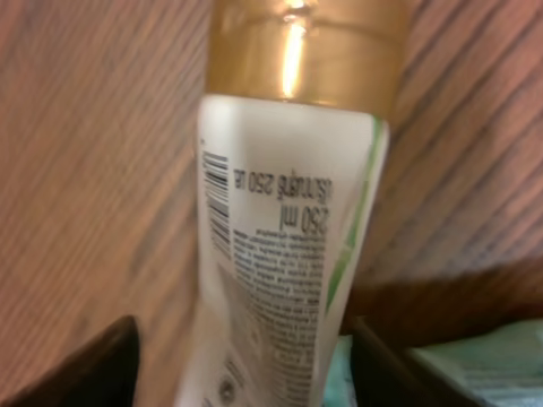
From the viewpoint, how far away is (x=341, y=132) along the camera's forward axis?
85 mm

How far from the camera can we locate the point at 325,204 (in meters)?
0.089

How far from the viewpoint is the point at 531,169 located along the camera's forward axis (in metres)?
0.120

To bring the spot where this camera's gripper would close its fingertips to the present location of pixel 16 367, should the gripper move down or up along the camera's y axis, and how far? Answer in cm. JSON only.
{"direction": "down", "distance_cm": 4.2}

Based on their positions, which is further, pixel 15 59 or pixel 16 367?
pixel 16 367

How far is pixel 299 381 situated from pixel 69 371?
65mm

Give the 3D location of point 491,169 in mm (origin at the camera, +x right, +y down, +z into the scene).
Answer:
(70, -11, 122)

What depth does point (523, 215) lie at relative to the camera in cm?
12.3

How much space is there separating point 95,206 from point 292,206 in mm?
91

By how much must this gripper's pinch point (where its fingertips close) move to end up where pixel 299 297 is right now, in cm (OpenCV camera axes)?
(1.5, -1.0, 0.2)

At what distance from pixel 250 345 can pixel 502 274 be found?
0.087 meters

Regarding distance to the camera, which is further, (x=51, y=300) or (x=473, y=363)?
(x=51, y=300)

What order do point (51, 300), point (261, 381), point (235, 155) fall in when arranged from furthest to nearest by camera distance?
point (51, 300)
point (261, 381)
point (235, 155)

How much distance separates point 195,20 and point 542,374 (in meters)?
0.155

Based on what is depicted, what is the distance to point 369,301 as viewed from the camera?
0.440 ft

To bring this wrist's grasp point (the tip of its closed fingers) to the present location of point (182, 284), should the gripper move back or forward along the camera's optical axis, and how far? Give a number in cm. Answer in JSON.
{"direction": "forward", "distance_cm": 4.7}

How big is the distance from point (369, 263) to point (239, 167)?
0.066 meters

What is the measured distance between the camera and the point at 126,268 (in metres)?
0.144

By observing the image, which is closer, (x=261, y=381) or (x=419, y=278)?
(x=261, y=381)

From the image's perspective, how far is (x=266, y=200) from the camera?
9.0cm

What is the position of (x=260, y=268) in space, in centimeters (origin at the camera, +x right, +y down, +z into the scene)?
(-0.3, 1.7, 9.6)

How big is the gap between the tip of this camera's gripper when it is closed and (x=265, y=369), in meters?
0.020

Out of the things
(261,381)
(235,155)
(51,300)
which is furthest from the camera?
(51,300)

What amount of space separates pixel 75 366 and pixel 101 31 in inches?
4.58

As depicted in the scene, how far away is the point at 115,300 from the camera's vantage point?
147mm

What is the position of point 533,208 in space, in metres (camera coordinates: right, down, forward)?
(0.083, 0.002, 0.122)

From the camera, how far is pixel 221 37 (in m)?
0.119
